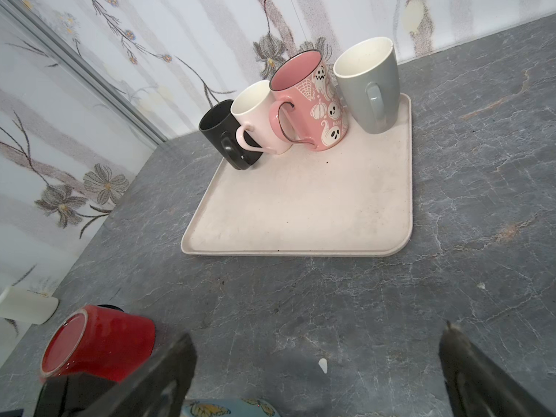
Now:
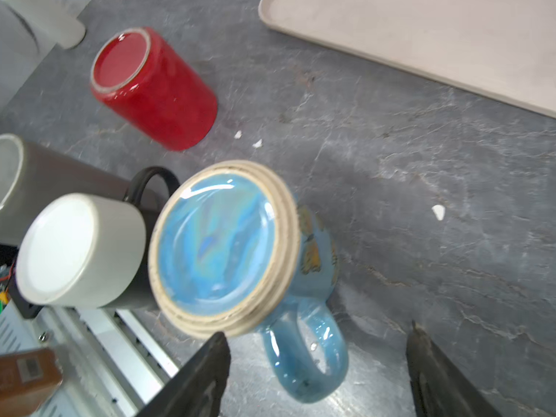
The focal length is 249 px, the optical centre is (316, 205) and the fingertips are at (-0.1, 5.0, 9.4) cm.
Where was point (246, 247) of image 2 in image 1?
out of view
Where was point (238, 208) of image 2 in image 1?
out of view
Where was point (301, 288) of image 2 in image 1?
out of view
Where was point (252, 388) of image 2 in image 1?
out of view
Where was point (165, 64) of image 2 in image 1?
[100, 329]
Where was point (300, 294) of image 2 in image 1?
out of view
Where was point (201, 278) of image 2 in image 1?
out of view
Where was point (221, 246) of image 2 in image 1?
out of view
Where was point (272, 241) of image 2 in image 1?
out of view
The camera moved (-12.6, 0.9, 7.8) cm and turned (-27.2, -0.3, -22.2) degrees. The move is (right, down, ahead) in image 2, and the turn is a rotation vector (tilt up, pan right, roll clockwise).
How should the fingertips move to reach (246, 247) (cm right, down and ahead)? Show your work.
Same point in image 1: out of view, so can't triangulate
Estimated depth ≈ 11.7 cm
Right of the camera = (x − centre x) × depth / focal length = (246 − 316) × 11.7 / 249 = -3.3 cm
Down from the camera = (y − centre y) × depth / focal length = (247 − 205) × 11.7 / 249 = 2.0 cm
Offset = (right, down, depth) − fingertips = (-3.3, 2.0, 11.7) − (-0.1, 5.0, 9.4) = (-3.2, -3.0, 2.3) cm
Is that point where the fingertips would close? no
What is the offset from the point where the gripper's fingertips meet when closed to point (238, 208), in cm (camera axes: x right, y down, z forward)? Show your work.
Same point in image 1: out of view, so can't triangulate
Estimated depth ≈ 12.4 cm
Right of the camera = (x − centre x) × depth / focal length = (238 − 316) × 12.4 / 249 = -3.9 cm
Down from the camera = (y − centre y) × depth / focal length = (208 − 205) × 12.4 / 249 = 0.1 cm
Offset = (right, down, depth) − fingertips = (-3.9, 0.1, 12.4) − (-0.1, 5.0, 9.4) = (-3.8, -4.9, 3.0) cm
Is that point where the fingertips would close? no
